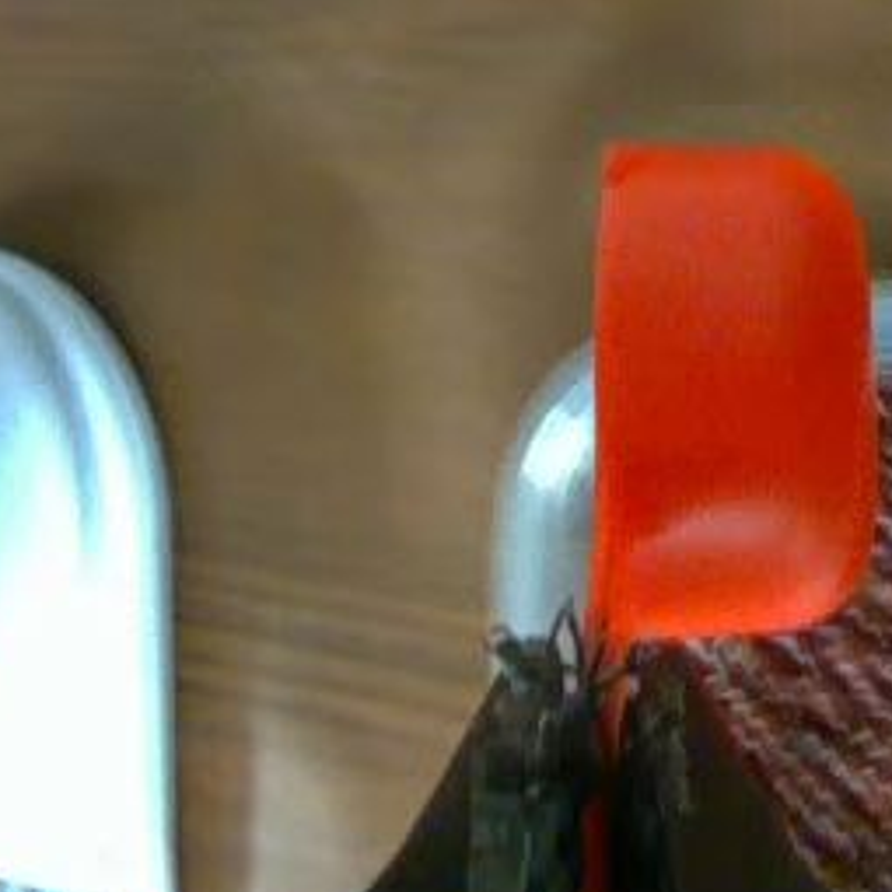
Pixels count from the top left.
Input: I'm curious how wide the scoop at [736, 271] is.
Options: 0.012 metres | 0.006 metres | 0.026 metres
Output: 0.026 metres
Input: Actual length of the scoop at [736, 271], please.
Options: 0.203 metres | 0.077 metres | 0.125 metres | 0.047 metres
Output: 0.047 metres
